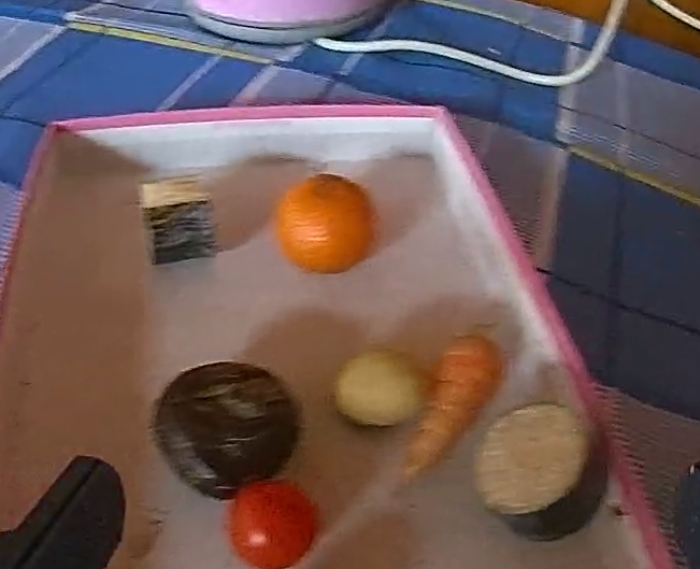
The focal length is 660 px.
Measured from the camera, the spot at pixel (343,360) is 23.5 cm away.
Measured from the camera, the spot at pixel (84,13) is 42.8 cm away.
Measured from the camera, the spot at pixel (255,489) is 17.3 cm away.
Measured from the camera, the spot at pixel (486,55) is 41.8 cm away.
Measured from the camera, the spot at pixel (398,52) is 40.4 cm away.
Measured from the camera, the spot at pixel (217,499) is 18.5 cm away.
